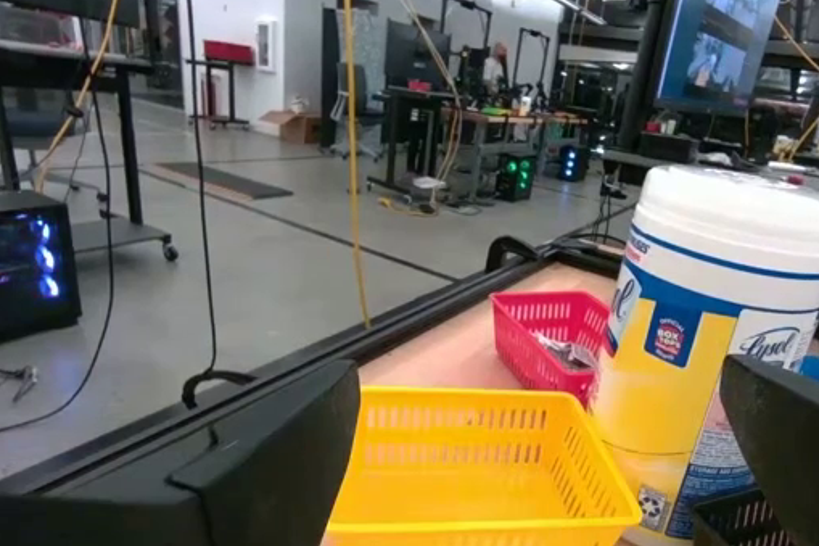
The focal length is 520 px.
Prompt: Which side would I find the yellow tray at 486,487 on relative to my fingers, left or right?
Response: left

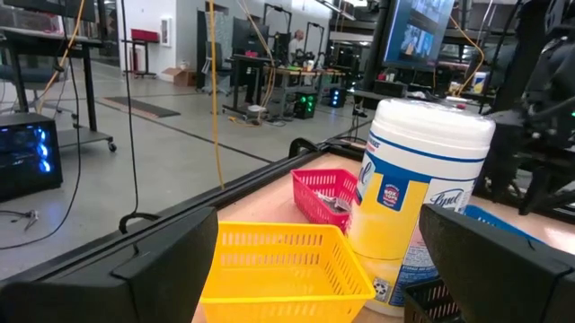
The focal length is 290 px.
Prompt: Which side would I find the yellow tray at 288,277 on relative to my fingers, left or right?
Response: left

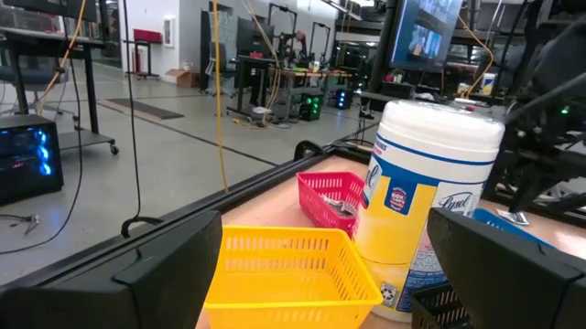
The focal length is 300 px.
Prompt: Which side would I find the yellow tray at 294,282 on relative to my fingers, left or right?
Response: left

